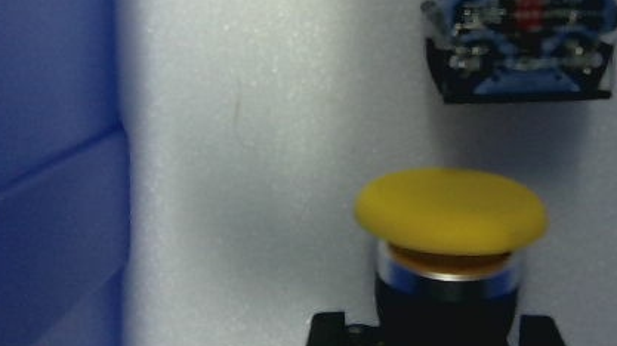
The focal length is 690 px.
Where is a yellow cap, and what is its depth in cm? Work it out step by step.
Position in the image: (446, 212)
Endpoints: (355, 212), (545, 212)
Apparent span = 545 - 355 = 190 px
True span: about 3.8 cm
Distance from the camera = focal length * true span / apparent span = 690 * 3.8 / 190 = 13.8 cm
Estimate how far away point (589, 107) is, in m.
0.160
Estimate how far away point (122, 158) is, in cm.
15.7
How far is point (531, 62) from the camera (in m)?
0.129
